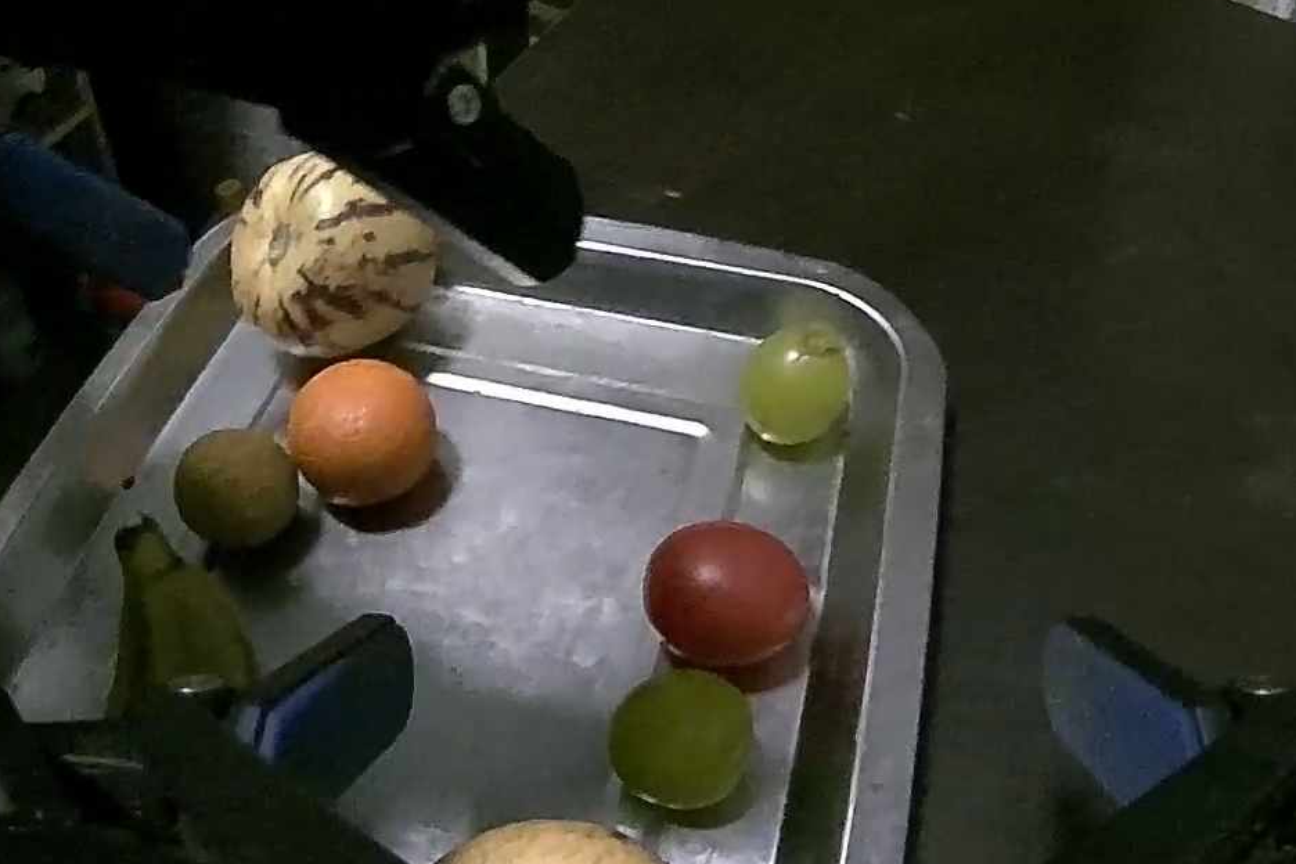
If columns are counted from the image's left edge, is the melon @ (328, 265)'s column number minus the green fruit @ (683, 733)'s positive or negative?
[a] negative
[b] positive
a
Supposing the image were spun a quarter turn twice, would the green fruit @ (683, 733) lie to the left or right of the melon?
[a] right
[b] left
b
